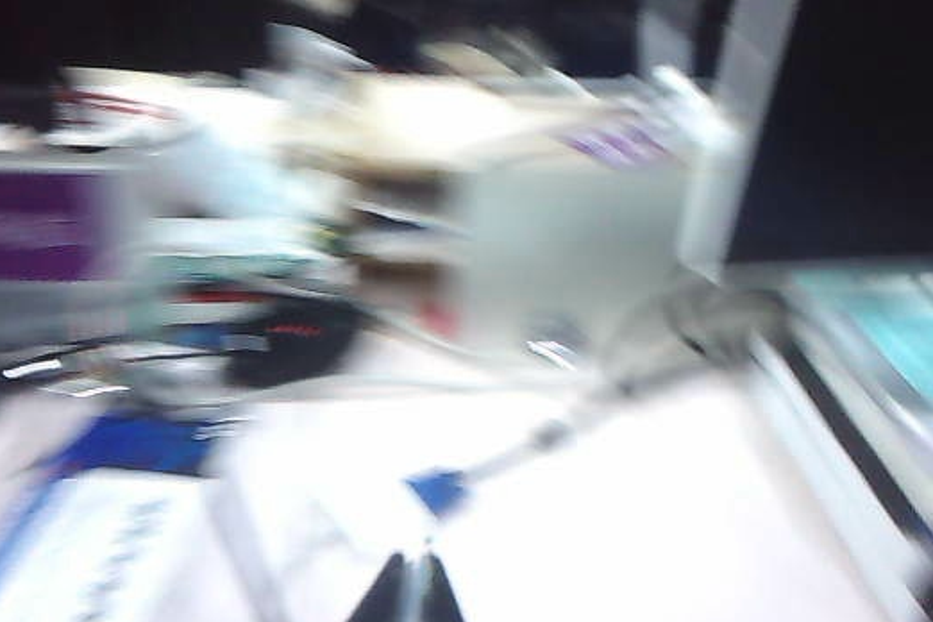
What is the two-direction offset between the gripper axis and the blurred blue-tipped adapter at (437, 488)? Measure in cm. 2.7 centimeters to the left; 27.7 centimeters down.
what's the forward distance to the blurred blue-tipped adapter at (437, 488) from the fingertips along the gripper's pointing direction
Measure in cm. 29.3 centimeters.
